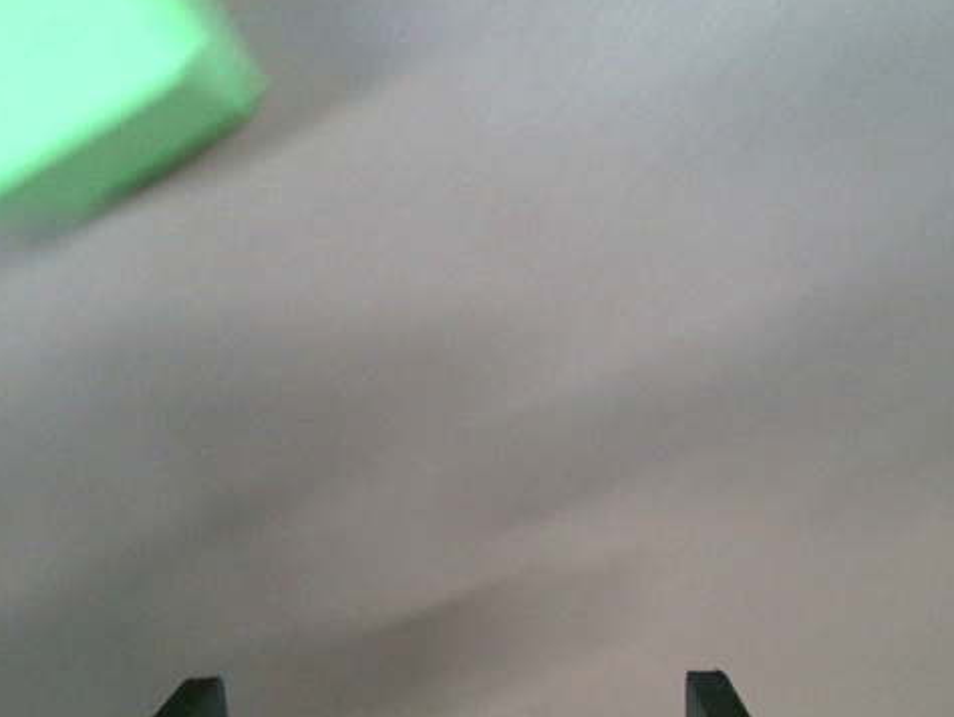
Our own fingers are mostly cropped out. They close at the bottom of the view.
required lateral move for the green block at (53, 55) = left
